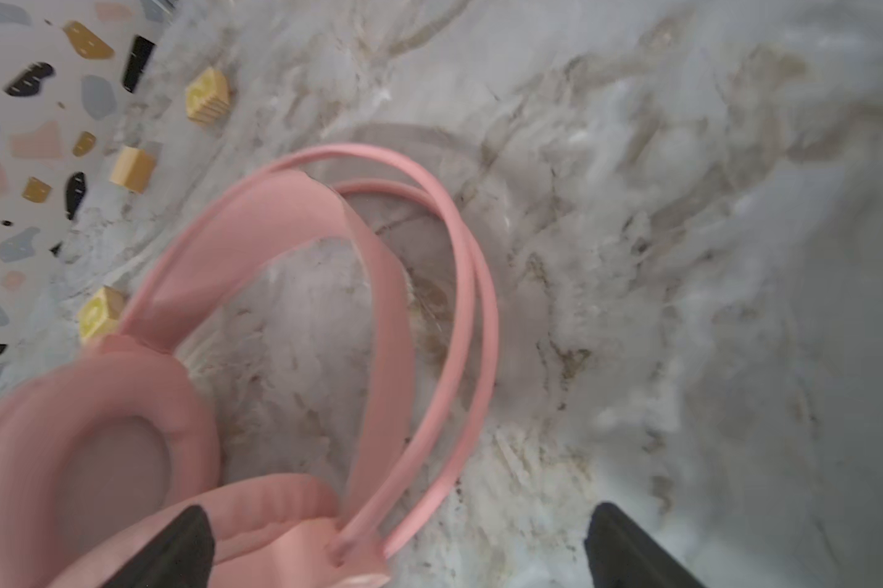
[request] Working leftmost-first in the camera view, which should be grasped before the other, the pink headset or the ear cup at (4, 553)?
Options: the pink headset | the ear cup
[reply] the ear cup
[request] If you cut the photo in half but wanted to keep the ear cup, which half would you throw away, right or left?
Options: right | left
[reply] right
[request] Bucketing x into two bins where bin 0 is the left half, which does the pink headset fall in, column 0 or column 1?
Options: column 0 | column 1
[reply] column 0
